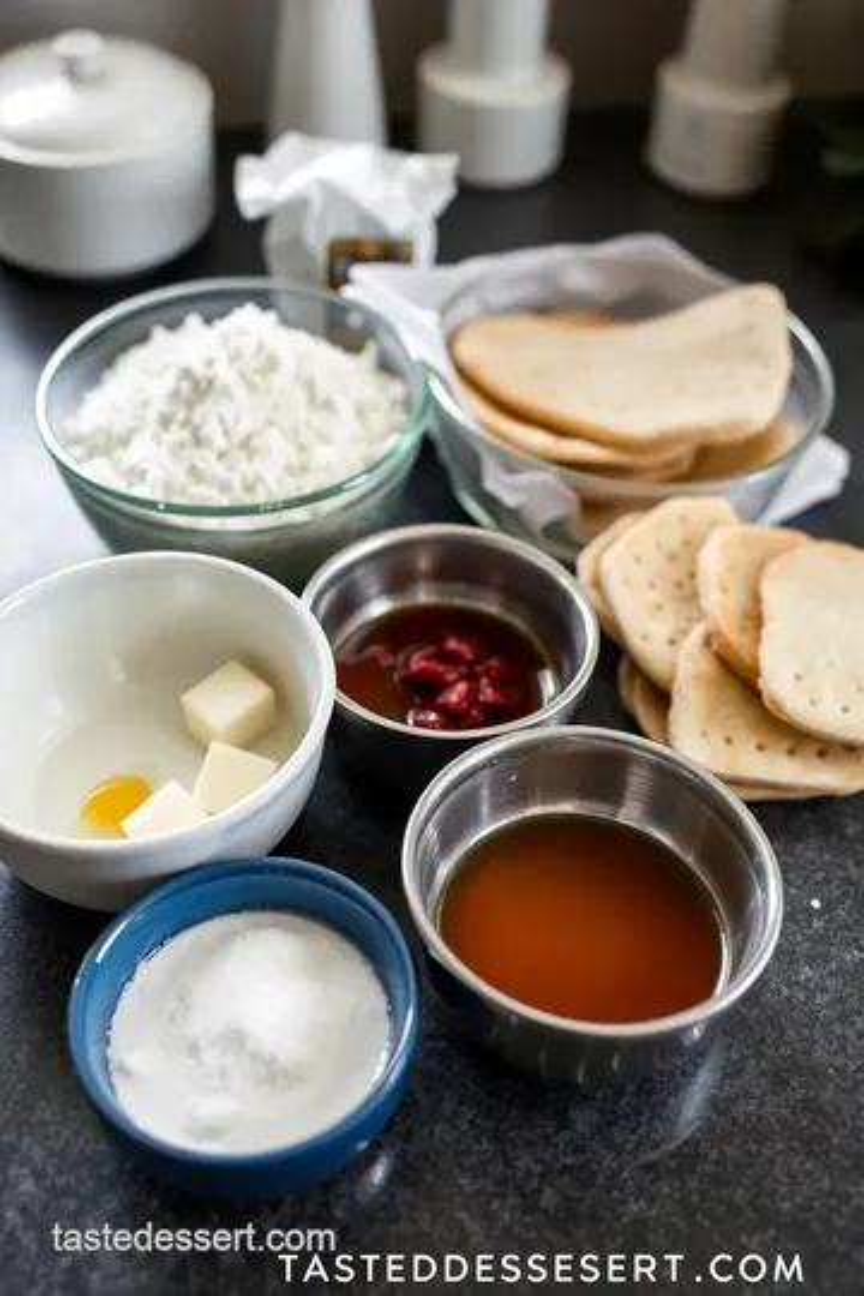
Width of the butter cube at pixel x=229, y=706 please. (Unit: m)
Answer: 0.033 metres
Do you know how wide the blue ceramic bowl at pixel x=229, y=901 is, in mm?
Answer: 109 millimetres
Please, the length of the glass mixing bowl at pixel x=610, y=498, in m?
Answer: 0.150 metres
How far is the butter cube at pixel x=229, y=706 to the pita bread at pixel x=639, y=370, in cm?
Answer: 25.1 centimetres
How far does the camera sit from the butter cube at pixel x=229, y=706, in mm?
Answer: 774 millimetres
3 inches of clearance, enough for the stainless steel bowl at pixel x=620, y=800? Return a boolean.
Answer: False
